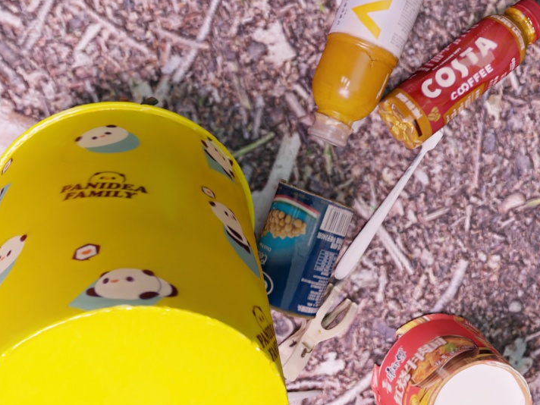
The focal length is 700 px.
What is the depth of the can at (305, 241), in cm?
64.2
